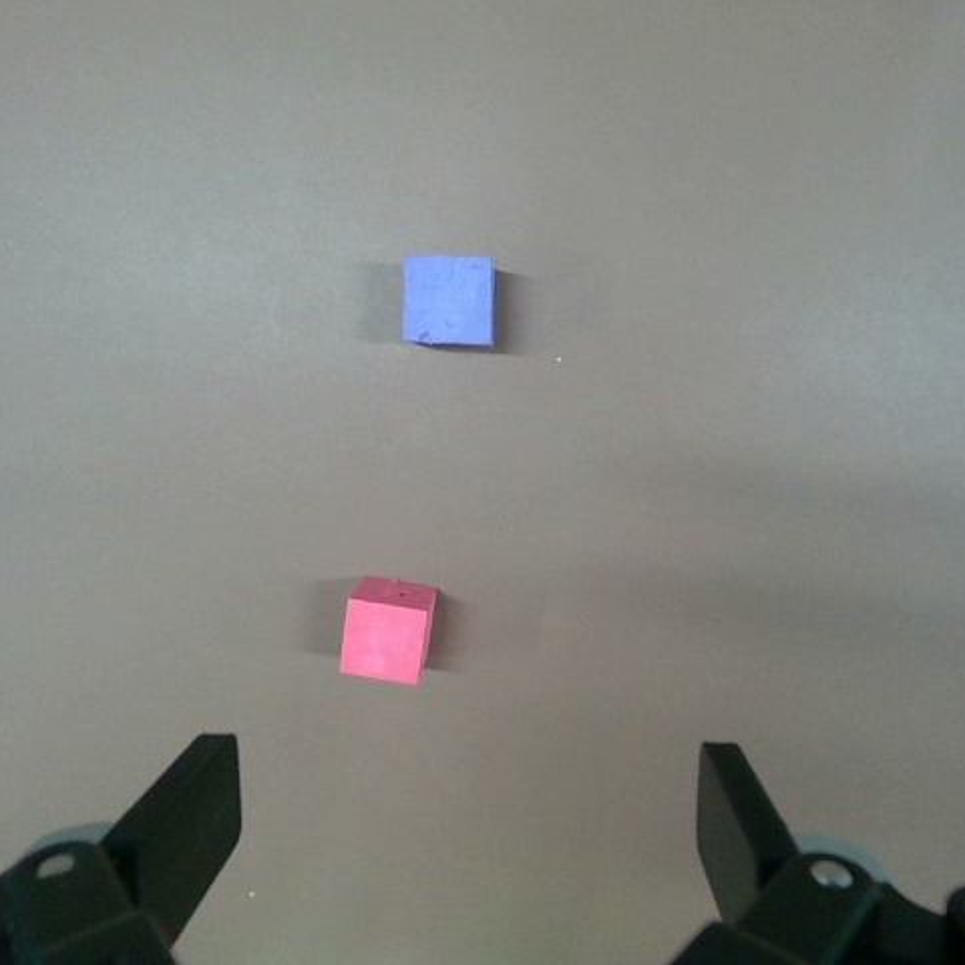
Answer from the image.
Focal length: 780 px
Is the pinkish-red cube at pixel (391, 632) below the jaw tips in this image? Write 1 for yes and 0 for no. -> 0
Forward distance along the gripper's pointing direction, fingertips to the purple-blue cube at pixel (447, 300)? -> 0.392 m
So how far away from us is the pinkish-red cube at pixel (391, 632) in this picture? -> 0.579 m
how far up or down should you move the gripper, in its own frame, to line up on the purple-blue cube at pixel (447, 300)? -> up by 0.161 m
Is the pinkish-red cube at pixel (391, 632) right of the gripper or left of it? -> left
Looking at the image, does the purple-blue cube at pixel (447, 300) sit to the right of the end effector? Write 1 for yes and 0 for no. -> 0
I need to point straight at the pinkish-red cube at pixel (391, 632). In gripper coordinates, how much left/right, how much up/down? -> left by 0.085 m / down by 0.079 m
